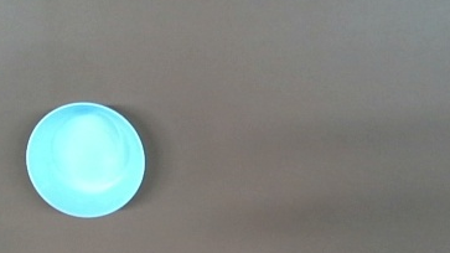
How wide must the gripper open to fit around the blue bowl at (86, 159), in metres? Approximately 0.121 metres
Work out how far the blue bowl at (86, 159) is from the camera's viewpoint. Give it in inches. Approximately 20.7 inches
